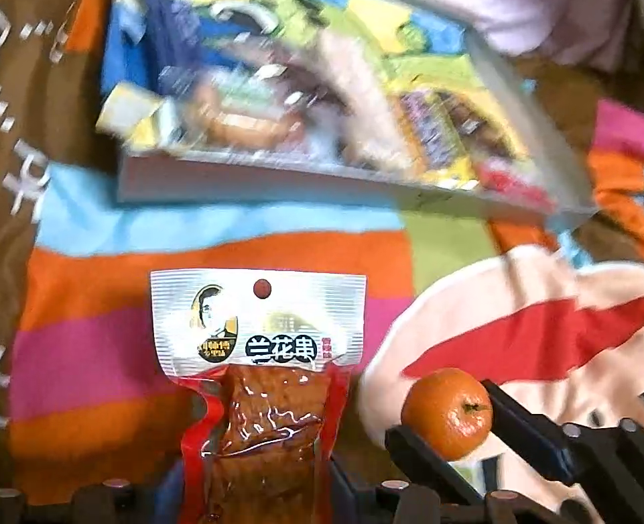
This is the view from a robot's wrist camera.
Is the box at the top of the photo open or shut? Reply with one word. Open
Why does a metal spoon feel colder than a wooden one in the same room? Metal conducts heat away from your hand faster than wood does.
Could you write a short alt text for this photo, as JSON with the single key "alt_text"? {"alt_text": "A black gripper holds a small orange fruit beside a sealed snack packet on a colourful blanket, with a box of packaged items behind."}
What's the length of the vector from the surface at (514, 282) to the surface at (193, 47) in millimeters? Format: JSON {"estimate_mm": 245}
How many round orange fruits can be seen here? There is one round orange fruit.
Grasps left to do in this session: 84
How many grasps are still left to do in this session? There are 84 grasps left to do.
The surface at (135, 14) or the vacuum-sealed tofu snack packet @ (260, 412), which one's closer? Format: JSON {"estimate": "vacuum-sealed tofu snack packet @ (260, 412)"}
